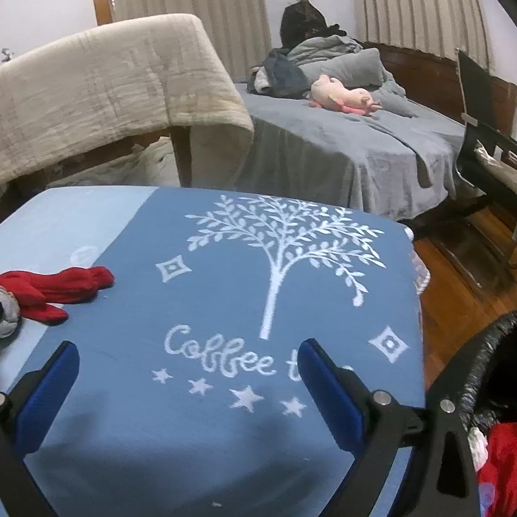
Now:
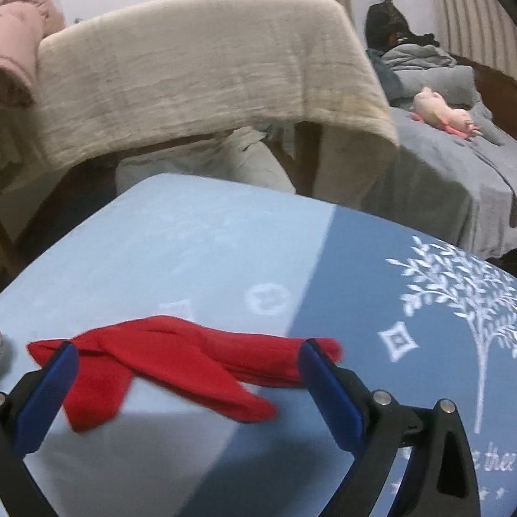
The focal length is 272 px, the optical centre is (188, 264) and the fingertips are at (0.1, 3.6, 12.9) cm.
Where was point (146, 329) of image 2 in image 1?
[5, 277]
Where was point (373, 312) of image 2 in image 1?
[159, 251]
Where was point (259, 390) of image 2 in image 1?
[62, 306]
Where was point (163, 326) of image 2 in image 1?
[13, 274]
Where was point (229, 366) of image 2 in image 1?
[45, 291]
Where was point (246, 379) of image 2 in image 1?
[56, 299]
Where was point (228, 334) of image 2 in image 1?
[46, 274]
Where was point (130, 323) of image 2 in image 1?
out of view
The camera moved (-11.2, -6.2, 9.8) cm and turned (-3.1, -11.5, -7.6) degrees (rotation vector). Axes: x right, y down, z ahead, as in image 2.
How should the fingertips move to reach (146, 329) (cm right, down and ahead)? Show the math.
In image 1: (5, 277)
Lens distortion: significant, but it mostly cancels in the depth
Corrected for the turn = (5, 277) rotated by (3.1, 11.5, 7.6) degrees = (76, 243)
Parallax in y = 243 - 329 = -86 px
Pixels from centre = 243 - 264 = -21 px
Depth = (focal length * move down - pixels from centre * move ahead) / parallax = (272 * (-6.2) - (-21) * 9.8) / (-86) = (-1686.4 - (-205.8)) / (-86) = -1480.6 / (-86) = 17.2 cm
Right of the camera = (x - centre x) * depth / focal length = (146 - 188) * 17.2 / 272 = -2.7 cm
Down from the camera = (y - centre y) * depth / focal length = (329 - 264) * 17.2 / 272 = 4.1 cm
From the fingertips = (right, down, depth) - fingertips = (-2.7, 4.1, 17.2) - (0.1, 3.6, 12.9) = (-2.8, 0.5, 4.3) cm
Between the fingers? no
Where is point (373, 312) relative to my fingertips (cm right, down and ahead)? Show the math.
In image 1: (159, 251)
Lens distortion: too large to triangulate
Depth by eye: about 16.3 cm
Right of the camera: about 13.7 cm
Down from the camera: about 3.5 cm
From the fingertips = (right, down, depth) - fingertips = (13.7, 3.5, 16.3) - (0.1, 3.6, 12.9) = (13.6, -0.1, 3.4) cm
Between the fingers? no
